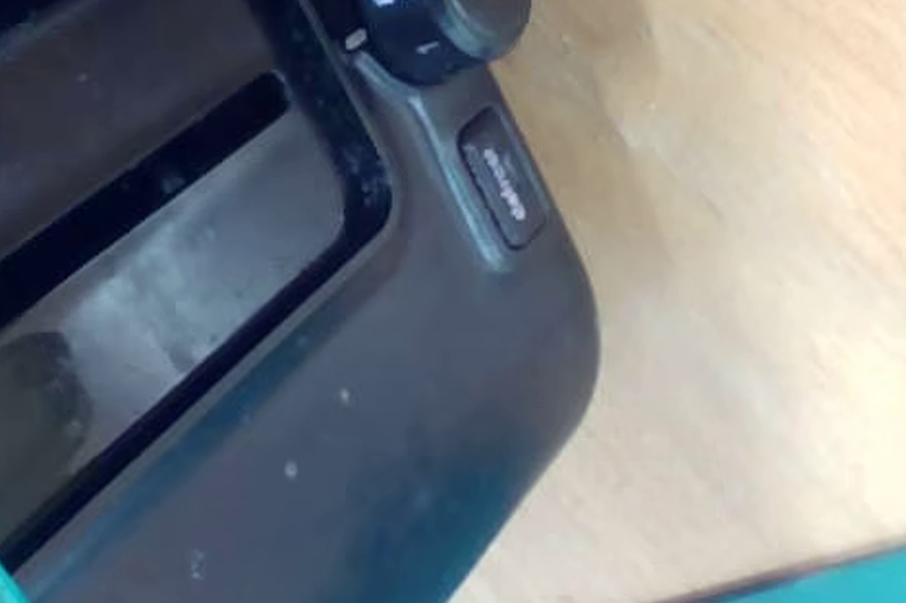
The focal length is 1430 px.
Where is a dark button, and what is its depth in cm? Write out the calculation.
Pixel: (487, 142)
Opposite edges: (475, 120), (533, 236)
Size in pixels = sqrt((533 - 475)^2 + (236 - 120)^2) = 130 px
Actual size ≈ 3.0 cm
Distance = focal length * actual size / size in pixels = 1430 * 3.0 / 130 = 33.0 cm
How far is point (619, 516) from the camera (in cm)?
42.7
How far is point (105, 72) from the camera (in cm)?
25.4
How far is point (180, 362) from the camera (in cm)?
25.2
